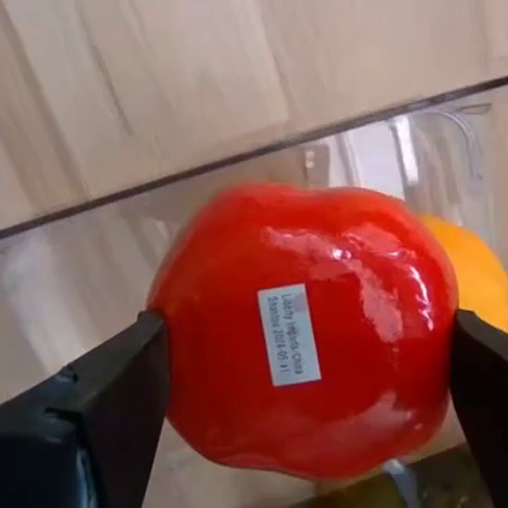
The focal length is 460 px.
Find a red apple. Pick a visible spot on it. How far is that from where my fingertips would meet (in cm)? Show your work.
Where the fingertips would meet: at (320, 334), depth ≈ 10.9 cm
Red apple: at (305, 325), depth ≈ 8.9 cm
Ahead = object depth - fingertip depth = 8.9 - 10.9 = -2.0 cm
Right of the fingertips ≈ -0.5 cm
Down from the fingertips ≈ -0.5 cm
Total distance = √(ahead² + right² + down²) = √((-2.0)² + (-0.5)² + (-0.5)²) = 2.1 cm
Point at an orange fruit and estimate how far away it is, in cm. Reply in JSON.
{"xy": [481, 282], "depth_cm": 17.5}
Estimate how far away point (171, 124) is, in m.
0.197
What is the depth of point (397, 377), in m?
0.090
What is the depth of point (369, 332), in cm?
8.9
